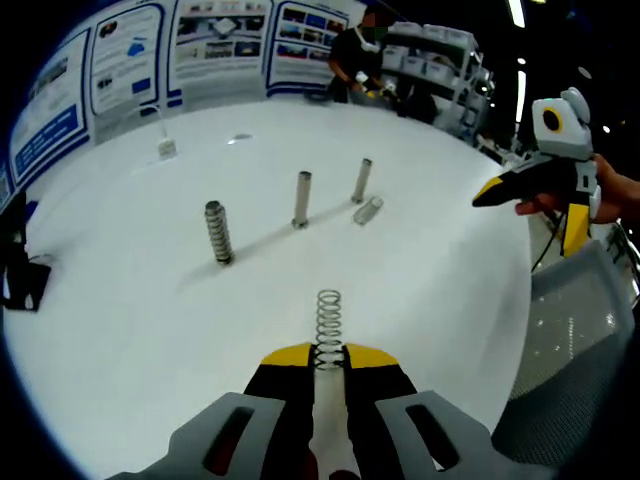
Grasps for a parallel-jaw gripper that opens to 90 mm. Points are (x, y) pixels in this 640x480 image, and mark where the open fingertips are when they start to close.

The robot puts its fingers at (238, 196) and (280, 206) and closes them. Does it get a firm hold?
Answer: No

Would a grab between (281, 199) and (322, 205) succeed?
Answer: Yes

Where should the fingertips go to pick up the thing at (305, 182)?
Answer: [[280, 194], [325, 210]]

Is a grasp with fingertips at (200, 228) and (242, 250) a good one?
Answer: Yes

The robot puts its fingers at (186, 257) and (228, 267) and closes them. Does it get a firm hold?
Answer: No

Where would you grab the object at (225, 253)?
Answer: [[208, 256], [232, 220]]

